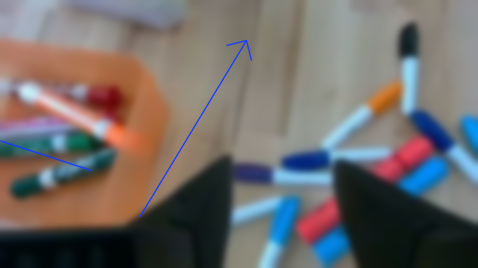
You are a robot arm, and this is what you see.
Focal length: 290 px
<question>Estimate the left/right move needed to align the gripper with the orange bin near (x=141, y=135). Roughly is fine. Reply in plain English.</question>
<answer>The lateral offset of the orange bin near (x=141, y=135) from the gripper fingertips is 100 mm to the left.</answer>
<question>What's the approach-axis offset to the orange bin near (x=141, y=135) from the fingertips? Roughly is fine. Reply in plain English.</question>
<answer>The gripper's remaining advance to be level with the orange bin near (x=141, y=135) is 105 mm.</answer>
